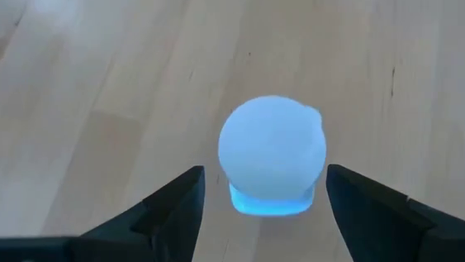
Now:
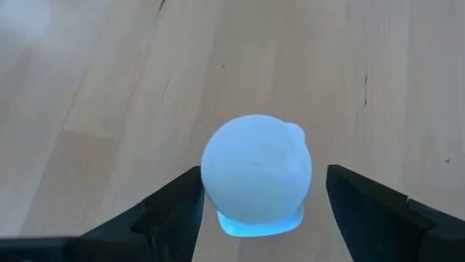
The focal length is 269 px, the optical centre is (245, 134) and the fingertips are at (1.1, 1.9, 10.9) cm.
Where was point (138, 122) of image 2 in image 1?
[164, 106]
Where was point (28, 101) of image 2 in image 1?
[59, 83]
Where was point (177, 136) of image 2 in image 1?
[200, 121]
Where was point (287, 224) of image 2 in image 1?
[298, 205]
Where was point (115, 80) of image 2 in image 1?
[142, 64]
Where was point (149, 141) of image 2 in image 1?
[173, 125]
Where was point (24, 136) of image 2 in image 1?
[54, 118]
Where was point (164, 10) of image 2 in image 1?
out of view
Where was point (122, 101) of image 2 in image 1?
[149, 84]
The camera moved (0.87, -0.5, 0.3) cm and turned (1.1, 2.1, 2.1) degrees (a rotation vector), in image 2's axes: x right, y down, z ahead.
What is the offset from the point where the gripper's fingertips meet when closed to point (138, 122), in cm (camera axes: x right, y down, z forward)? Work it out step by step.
Match in image 1: (164, 106)
Lens distortion: small
Without the rotation = (164, 106) rotated by (-1.1, -2.1, -2.1) degrees = (152, 114)
Shift in x = 152 − 138 = 14 px
Pixels from centre = 152 − 245 = -93 px
Depth = (focal length × move right − pixels from centre × move ahead) / shift = (269 × 0.87 − (-93) × 0.3) / 14 = (234.03 − (-27.9)) / 14 = 261.93 / 14 = 18.7 cm
Right of the camera = (x − centre x) × depth / focal length = (138 − 245) × 18.7 / 269 = -7.4 cm
Down from the camera = (y − centre y) × depth / focal length = (122 − 134) × 18.7 / 269 = -0.8 cm
Offset = (right, down, depth) − fingertips = (-7.4, -0.8, 18.7) − (1.1, 1.9, 10.9) = (-8.5, -2.7, 7.8) cm
Is that point where the fingertips would close? no
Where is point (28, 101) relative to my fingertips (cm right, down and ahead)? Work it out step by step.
Match in image 1: (59, 83)
Lens distortion: small
Without the rotation = (59, 83) rotated by (-1.1, -2.1, -2.1) degrees = (43, 94)
Shift in x = 43 − 28 = 15 px
Pixels from centre = 43 − 245 = -202 px
Depth = (focal length × move right − pixels from centre × move ahead) / shift = (269 × 0.87 − (-202) × 0.3) / 15 = (234.03 − (-60.6)) / 15 = 294.63 / 15 = 19.6 cm
Right of the camera ≈ -16.0 cm
Down from the camera ≈ -2.5 cm
Offset = (right, down, depth) − fingertips = (-16.0, -2.5, 19.6) − (1.1, 1.9, 10.9) = (-17.1, -4.4, 8.7) cm
Is that point where the fingertips would close? no
